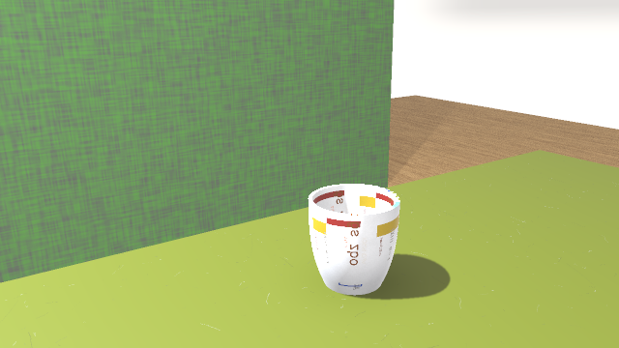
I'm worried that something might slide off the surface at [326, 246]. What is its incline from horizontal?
85 deg.

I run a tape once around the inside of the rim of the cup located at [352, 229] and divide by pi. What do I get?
6.3 cm.

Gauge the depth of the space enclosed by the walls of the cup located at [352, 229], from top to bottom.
6.6 cm.

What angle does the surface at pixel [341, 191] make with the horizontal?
90 deg.

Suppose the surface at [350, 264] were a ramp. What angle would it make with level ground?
80 deg.

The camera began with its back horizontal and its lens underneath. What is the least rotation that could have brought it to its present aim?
73 deg.

